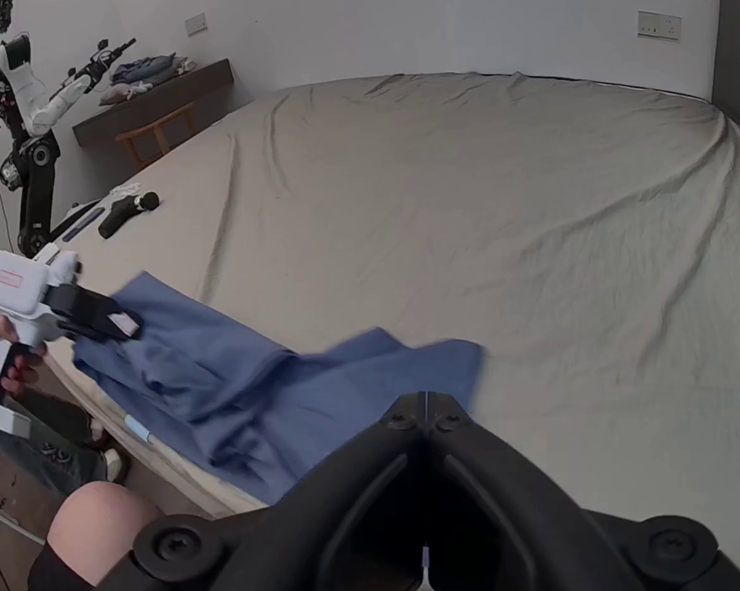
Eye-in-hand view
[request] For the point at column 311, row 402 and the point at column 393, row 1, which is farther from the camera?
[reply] the point at column 393, row 1
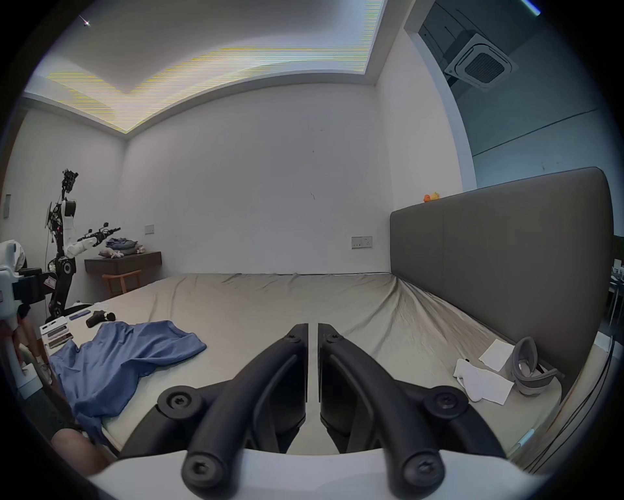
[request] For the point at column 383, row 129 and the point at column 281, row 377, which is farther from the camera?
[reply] the point at column 383, row 129
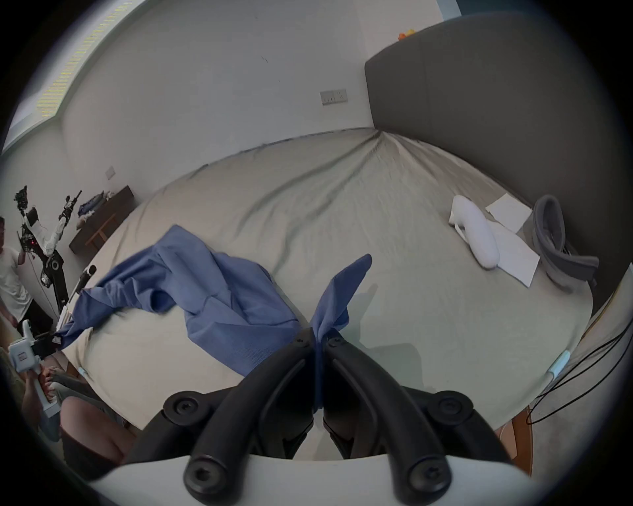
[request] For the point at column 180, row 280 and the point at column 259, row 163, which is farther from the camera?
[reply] the point at column 259, row 163
